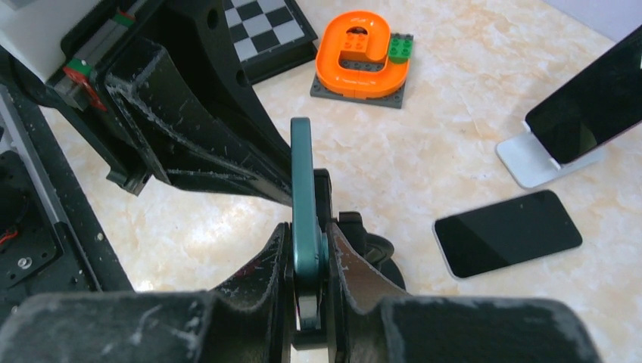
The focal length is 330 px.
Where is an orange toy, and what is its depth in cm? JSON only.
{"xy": [355, 41], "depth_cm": 46.0}
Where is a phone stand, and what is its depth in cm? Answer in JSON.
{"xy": [534, 168], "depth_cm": 38.7}
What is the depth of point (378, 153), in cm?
42.2
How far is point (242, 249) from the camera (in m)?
0.390
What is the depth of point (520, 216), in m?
0.367
